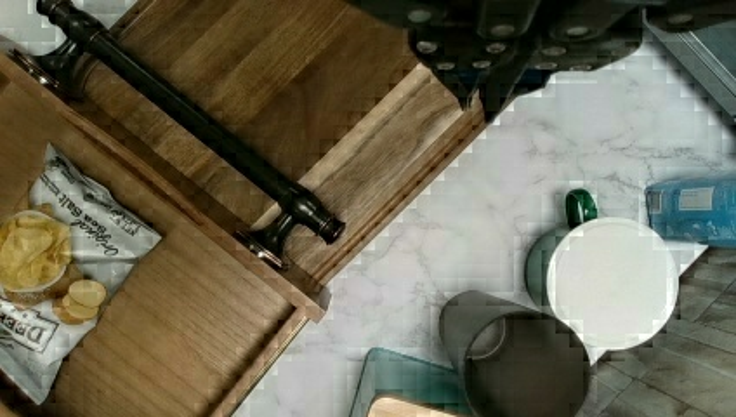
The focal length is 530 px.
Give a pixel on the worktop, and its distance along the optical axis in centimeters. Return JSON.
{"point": [521, 174], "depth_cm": 53.5}
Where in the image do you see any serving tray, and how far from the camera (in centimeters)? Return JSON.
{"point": [261, 79], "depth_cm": 51.6}
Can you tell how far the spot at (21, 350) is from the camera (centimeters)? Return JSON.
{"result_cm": 44.5}
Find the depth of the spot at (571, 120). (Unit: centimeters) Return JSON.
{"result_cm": 53.7}
